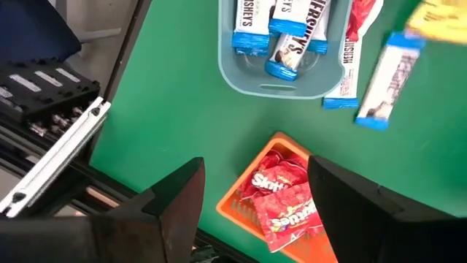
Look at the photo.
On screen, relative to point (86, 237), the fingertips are higher.
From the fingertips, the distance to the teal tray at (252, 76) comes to 148 millimeters.
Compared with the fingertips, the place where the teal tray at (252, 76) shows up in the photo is higher.
